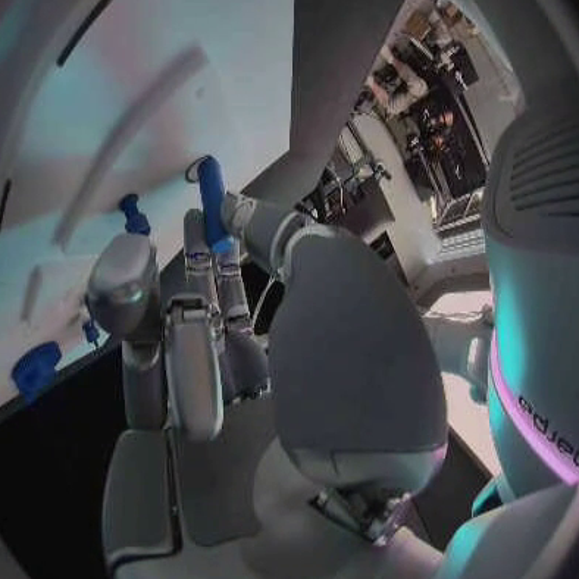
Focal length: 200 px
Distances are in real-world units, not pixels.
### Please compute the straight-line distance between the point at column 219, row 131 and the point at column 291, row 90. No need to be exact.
6 cm

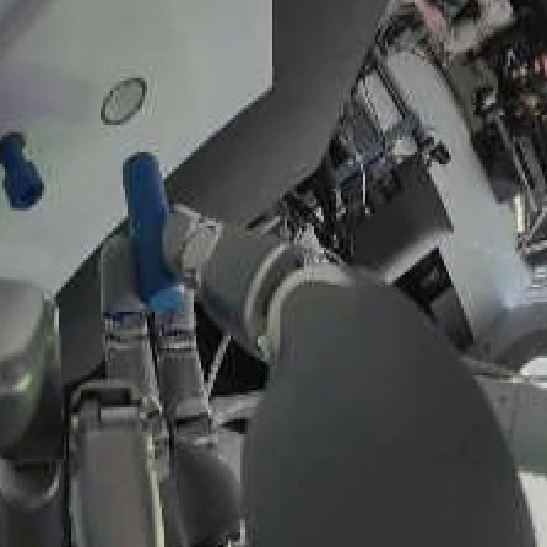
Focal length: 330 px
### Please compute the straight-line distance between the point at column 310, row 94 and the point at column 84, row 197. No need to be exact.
22 cm

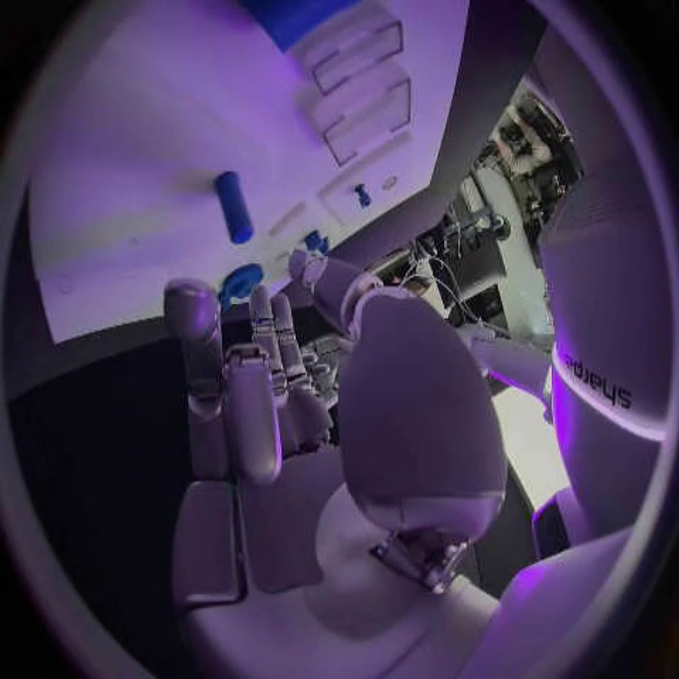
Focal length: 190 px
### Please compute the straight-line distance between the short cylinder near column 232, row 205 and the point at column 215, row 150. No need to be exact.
3 cm

